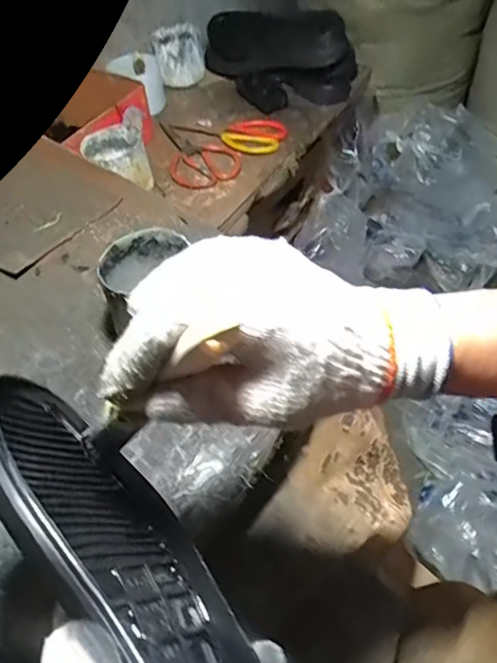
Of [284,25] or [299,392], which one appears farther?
[284,25]

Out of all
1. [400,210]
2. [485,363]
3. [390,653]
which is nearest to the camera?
[485,363]

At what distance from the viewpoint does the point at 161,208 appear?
2.268 feet

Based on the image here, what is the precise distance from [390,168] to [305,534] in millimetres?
928

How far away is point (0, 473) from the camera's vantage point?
233 millimetres

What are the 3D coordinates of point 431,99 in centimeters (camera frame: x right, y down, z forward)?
(46.3, -58.6, 129.4)

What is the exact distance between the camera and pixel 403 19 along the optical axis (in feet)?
3.806

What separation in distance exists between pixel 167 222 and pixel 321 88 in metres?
0.447

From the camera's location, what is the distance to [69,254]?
630 millimetres

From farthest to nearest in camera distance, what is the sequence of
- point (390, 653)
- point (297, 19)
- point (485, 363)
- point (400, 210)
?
point (400, 210), point (297, 19), point (390, 653), point (485, 363)

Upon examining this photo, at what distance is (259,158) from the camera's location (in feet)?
2.644

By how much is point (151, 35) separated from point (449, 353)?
978 millimetres

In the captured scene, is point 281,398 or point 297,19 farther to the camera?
point 297,19

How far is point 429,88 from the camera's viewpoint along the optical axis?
1278 millimetres

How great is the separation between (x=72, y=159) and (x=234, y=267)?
511 mm

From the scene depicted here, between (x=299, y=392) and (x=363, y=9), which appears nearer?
(x=299, y=392)

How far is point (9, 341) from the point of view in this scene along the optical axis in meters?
0.543

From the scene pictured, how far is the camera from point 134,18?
0.969m

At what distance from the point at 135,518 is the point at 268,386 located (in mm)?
125

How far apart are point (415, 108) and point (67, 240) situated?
916mm

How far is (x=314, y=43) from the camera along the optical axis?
2.953 feet

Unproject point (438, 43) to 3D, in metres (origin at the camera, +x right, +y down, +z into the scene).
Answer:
(0.447, -0.679, 1.207)

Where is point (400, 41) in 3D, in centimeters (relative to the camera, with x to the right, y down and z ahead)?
(35.9, -68.3, 120.6)
